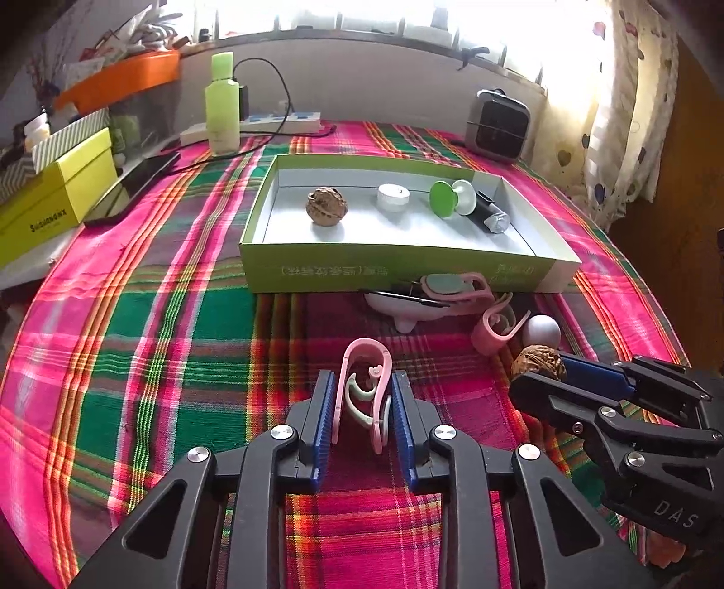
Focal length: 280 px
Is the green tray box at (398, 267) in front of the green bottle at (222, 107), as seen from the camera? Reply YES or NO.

YES

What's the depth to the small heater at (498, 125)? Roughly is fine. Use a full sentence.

The small heater at (498, 125) lies at roughly 371 mm from the camera.

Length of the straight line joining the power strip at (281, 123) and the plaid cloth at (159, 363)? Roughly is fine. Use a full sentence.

Going straight from the power strip at (281, 123) to the plaid cloth at (159, 363) covers 415 mm.

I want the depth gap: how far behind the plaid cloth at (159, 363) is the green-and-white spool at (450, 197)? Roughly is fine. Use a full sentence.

From the camera, the green-and-white spool at (450, 197) is more distant than the plaid cloth at (159, 363) by 96 mm.

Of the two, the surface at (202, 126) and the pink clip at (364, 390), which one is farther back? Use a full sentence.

Between the pink clip at (364, 390) and the surface at (202, 126), the one that lies farther from the camera is the surface at (202, 126).

